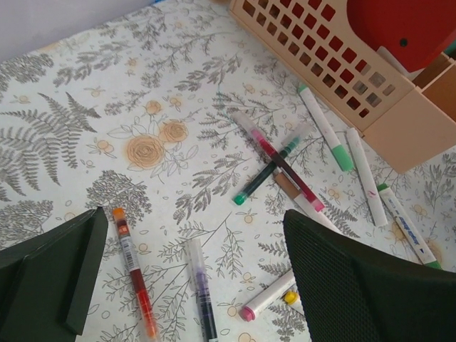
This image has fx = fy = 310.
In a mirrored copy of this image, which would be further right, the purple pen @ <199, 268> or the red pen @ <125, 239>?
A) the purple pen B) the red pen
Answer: B
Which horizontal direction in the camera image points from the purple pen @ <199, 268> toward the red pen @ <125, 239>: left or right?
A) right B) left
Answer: B
